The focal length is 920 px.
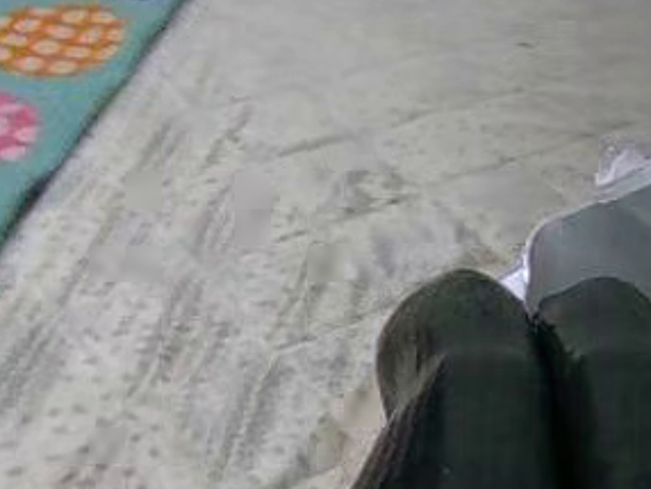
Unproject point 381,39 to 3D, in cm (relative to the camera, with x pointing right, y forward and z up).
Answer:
(5.4, 89.1, 19.3)

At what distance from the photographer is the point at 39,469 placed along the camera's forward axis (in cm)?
51.0

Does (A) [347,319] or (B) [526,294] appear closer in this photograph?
(B) [526,294]

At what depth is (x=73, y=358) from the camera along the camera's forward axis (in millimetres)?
571

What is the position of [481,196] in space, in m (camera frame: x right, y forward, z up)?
(0.120, 0.711, 0.036)

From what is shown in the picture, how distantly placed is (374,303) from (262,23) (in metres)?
0.38

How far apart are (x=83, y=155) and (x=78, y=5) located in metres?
0.23

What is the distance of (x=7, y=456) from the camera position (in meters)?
0.52

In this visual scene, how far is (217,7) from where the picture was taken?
0.92 m

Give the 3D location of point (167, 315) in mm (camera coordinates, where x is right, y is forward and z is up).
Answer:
(-97, 600, -45)

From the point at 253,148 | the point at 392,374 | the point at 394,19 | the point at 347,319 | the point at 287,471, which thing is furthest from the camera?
the point at 394,19

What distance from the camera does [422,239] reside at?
2.196 ft

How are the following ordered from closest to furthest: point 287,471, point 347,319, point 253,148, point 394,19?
point 287,471
point 347,319
point 253,148
point 394,19

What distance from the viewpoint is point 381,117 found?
78.8 centimetres

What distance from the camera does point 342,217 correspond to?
683 mm

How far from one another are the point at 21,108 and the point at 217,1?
0.808 ft

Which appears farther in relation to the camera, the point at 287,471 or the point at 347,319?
the point at 347,319

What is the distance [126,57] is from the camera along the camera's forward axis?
83.0cm

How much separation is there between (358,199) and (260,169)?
0.08m

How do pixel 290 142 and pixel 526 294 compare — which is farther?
pixel 290 142

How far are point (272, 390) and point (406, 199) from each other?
0.21m

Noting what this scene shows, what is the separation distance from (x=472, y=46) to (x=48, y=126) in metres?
0.39

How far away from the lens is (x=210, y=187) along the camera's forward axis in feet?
2.31
